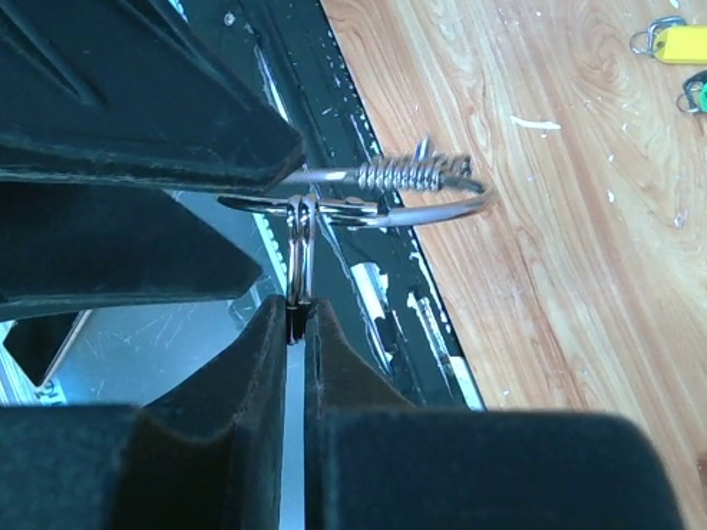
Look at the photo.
(1) What is the distance between the camera and pixel (422, 121)? A rough figure will do.
Solution: ~422 millimeters.
(2) distance from camera to pixel (574, 86)? A rough figure will do.
Solution: ~379 millimeters.
(3) What distance separates pixel (597, 186) from the camera? A rough figure will do.
Solution: ~386 millimeters.
(4) Pixel (657, 325) — depth? A rough figure will do.
Solution: ~390 millimeters.
(5) Pixel (389, 66) and pixel (198, 242): which is further from the camera?
Solution: Pixel (389, 66).
(6) From where this photo was taken, how far away is pixel (387, 88)? A rough figure will do.
Solution: ~426 millimeters.
